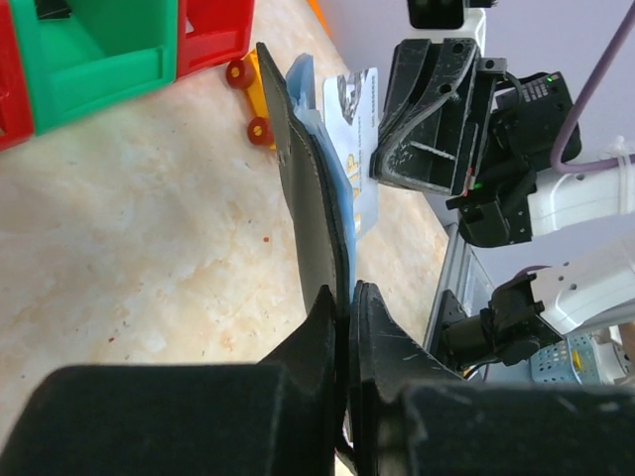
Which has the larger distance to the camera, pixel (408, 300) or pixel (508, 192)?
Answer:
pixel (408, 300)
Which has the larger distance to the camera, pixel (143, 283) or pixel (388, 214)?
Answer:
pixel (388, 214)
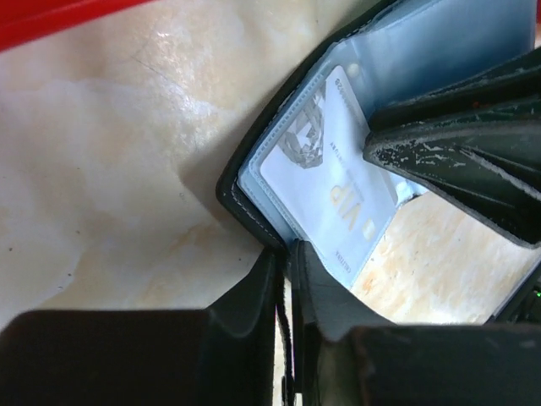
Which has the larger distance to the camera, pixel (57, 120) or pixel (487, 27)?
Answer:
pixel (487, 27)
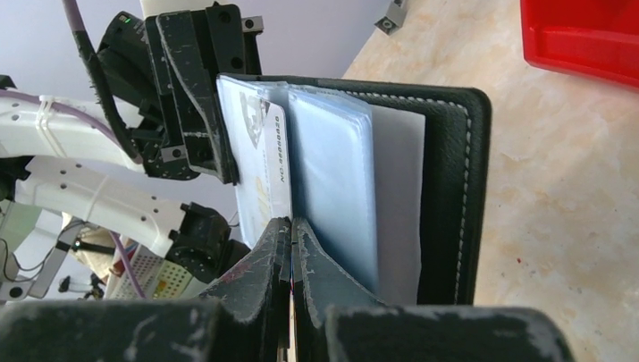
Which has the larger distance to the camera, pixel (449, 30) or pixel (361, 119)?
Answer:
pixel (449, 30)
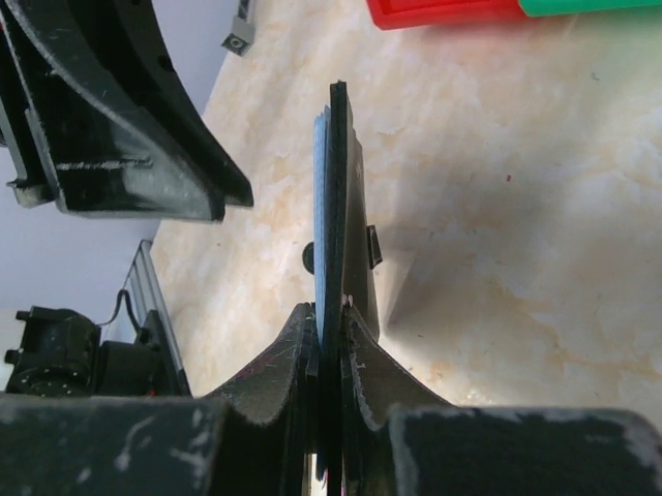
Which has the larger distance to the camera, pixel (658, 365) or pixel (518, 106)?
Answer:
pixel (518, 106)
